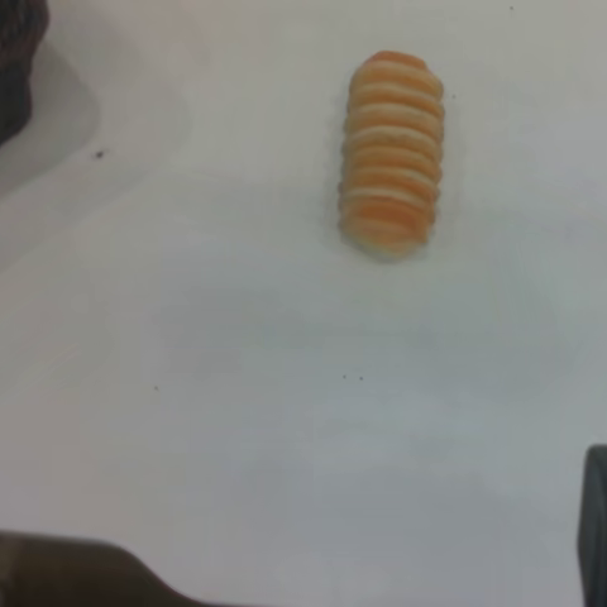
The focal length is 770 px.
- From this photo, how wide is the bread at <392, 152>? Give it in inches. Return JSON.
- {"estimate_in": 2.4}
